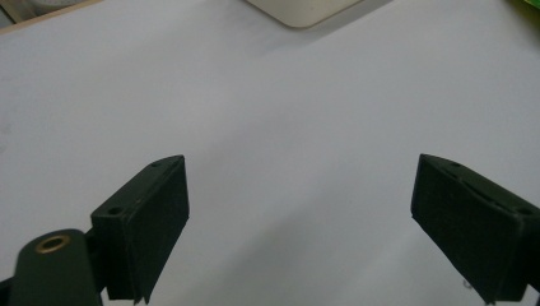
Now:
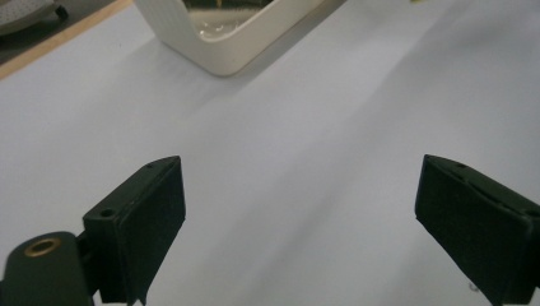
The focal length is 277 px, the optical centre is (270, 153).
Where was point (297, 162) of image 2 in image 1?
[371, 114]
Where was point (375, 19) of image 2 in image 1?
[460, 0]
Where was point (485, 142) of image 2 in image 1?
out of view
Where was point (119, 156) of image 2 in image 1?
[178, 84]
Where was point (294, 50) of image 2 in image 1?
[372, 17]
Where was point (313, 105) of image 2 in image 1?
[391, 65]
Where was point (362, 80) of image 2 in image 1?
[446, 51]
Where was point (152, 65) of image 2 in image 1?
[221, 13]
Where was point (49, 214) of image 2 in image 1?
[98, 125]
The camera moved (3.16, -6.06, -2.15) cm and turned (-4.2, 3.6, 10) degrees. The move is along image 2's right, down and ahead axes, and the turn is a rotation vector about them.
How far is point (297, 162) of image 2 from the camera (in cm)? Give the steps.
Same point in image 1: (371, 114)
Lens distortion: small
Without the rotation = (371, 114) rotated by (4.2, -3.6, -10) degrees = (343, 79)
Shift in y = 79 - 162 = -83 px
Pixels from centre = 79 - 153 = -74 px
Depth = (focal length · move down - pixels from centre · move ahead) / shift = (277 · (-6.06) - (-74) · (-2.15)) / (-83) = (-1678.62 - 159.1) / (-83) = -1837.72 / (-83) = 22.1 cm
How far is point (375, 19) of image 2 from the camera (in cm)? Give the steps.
Same point in image 1: (460, 0)
Lens distortion: small
Without the rotation = (460, 0) rotated by (4.2, -3.6, -10) degrees = (413, -51)
Shift in y = -51 - 19 = -70 px
Pixels from centre = -51 - 153 = -204 px
Depth = (focal length · move down - pixels from centre · move ahead) / shift = (277 · (-6.06) - (-204) · (-2.15)) / (-70) = (-1678.62 - 438.6) / (-70) = -2117.22 / (-70) = 30.2 cm
